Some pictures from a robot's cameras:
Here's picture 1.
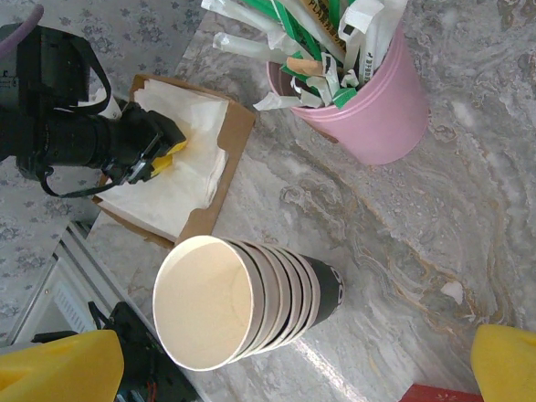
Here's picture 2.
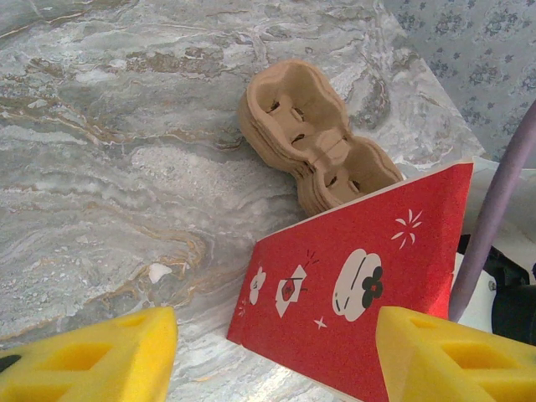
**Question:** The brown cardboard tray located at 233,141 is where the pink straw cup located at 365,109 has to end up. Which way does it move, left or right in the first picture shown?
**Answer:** Left

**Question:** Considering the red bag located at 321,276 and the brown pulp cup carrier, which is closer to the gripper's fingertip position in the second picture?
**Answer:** The red bag

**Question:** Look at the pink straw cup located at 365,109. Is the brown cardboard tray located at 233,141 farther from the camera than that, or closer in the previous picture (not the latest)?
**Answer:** Farther

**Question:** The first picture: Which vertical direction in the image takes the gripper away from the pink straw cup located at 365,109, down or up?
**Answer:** Down

